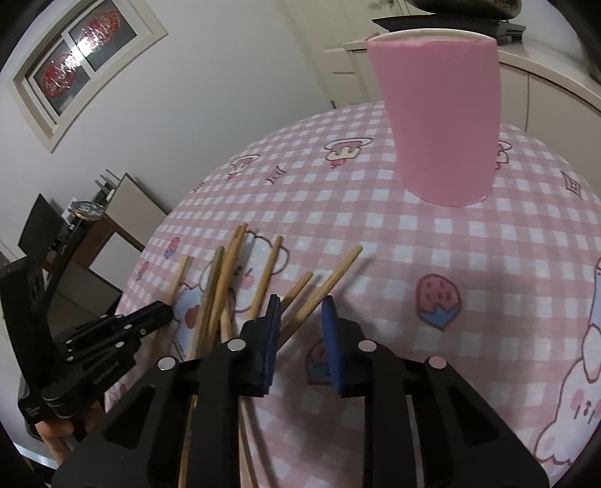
what depth is the spot at (198, 166) at
1: 133 centimeters
2: 283 centimeters
3: 603 centimeters
1
Is the spot at (396, 100) more remote from the camera than the spot at (147, 321)?
1: No
2: Yes
1
How much distance separates the camera from the spot at (348, 96)?
1: 120 centimeters
2: 459 centimeters
3: 234 centimeters
4: 61 centimeters
1
Pick the nearer of the spot at (327, 207) and the spot at (369, 262).
1: the spot at (327, 207)
2: the spot at (369, 262)
2
